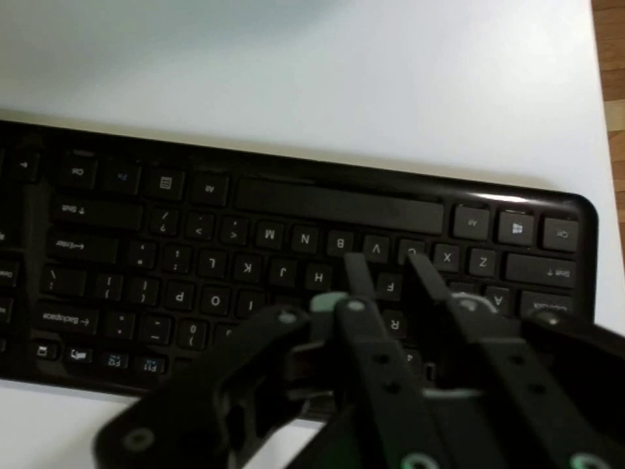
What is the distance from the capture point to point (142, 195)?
25.7cm

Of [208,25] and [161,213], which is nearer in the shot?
[161,213]

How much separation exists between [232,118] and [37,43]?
0.122 m

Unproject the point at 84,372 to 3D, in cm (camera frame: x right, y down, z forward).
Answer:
(-12.1, 7.3, 24.9)

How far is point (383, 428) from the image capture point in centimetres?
7.6

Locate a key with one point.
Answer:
(498, 300)

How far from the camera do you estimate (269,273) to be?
0.832 ft

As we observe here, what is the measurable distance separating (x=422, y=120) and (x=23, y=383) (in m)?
0.270

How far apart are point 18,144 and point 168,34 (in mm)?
105

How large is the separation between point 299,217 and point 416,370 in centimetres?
10.1

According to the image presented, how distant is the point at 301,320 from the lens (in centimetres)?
12.1

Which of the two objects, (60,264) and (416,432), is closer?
(416,432)

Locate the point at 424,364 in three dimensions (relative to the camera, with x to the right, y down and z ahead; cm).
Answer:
(5.8, 6.8, 25.2)

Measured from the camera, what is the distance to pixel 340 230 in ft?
0.840

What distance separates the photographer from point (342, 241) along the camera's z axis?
256mm

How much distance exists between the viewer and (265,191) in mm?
257

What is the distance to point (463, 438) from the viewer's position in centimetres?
8.6

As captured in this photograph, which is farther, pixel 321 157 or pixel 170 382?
pixel 321 157
